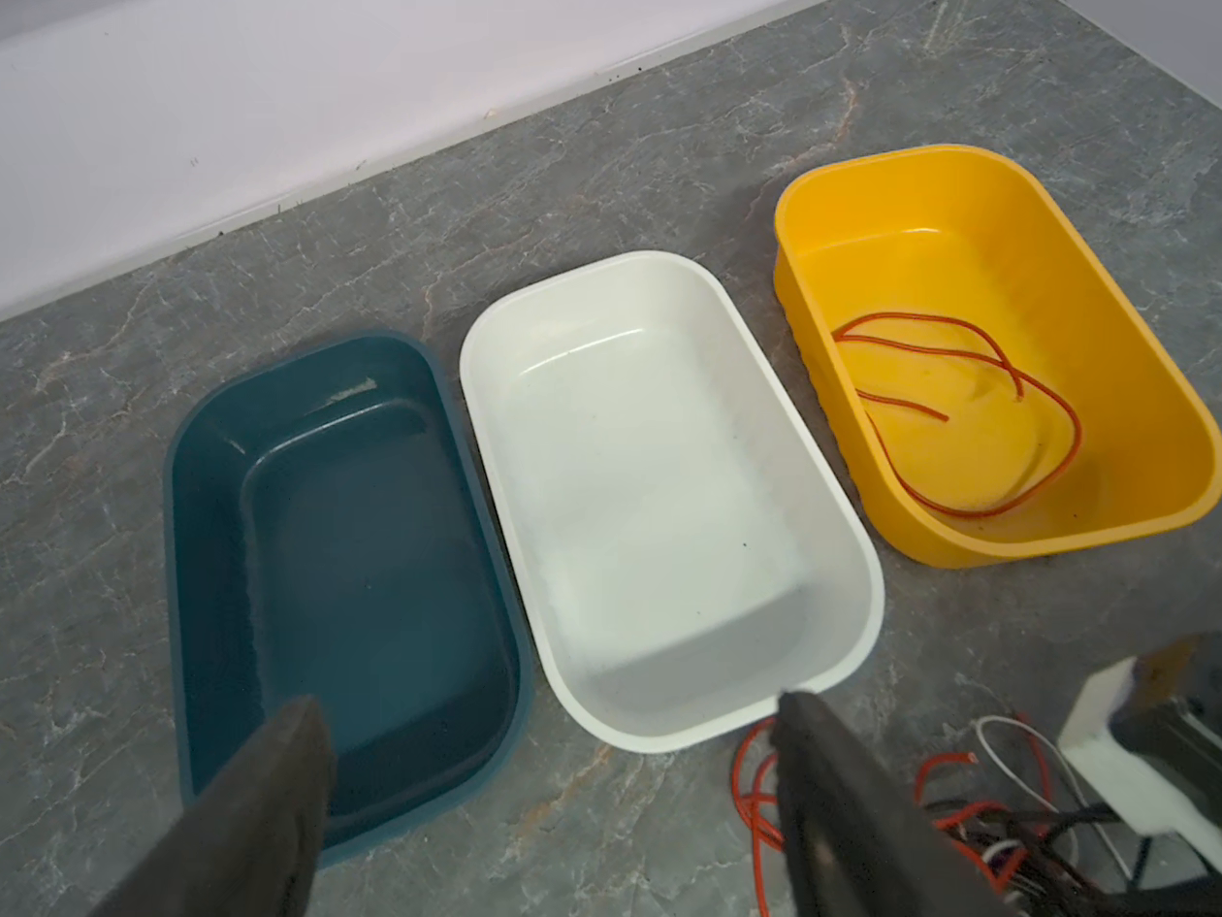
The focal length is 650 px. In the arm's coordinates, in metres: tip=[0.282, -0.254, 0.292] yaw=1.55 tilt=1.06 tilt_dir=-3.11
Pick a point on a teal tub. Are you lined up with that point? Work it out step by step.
Teal tub: at (318, 498)
Going straight down, the gripper lands at: (583, 812)
Gap right in the picture ≈ -0.160 m
Gap up in the picture ≈ 0.160 m
Picture right, in the arm's axes = (cos(yaw), sin(yaw)) = (cos(1.55), sin(1.55)) = (0.021, 1.000)
Picture up, in the arm's axes = (-sin(yaw), cos(yaw)) = (-1.000, 0.021)
Move = gap right × picture right + gap up × picture up = -0.160 × (0.021, 1.000) + 0.160 × (-1.000, 0.021) = (-0.163, -0.157) m
New position = tip + move = (0.282, -0.254) + (-0.163, -0.157) = (0.119, -0.411) m
Distance to move = √((-0.163)² + (-0.157)²) = 0.226 m
Lined up (within 0.02 m)? 0.226 ≥ 0.02, so no
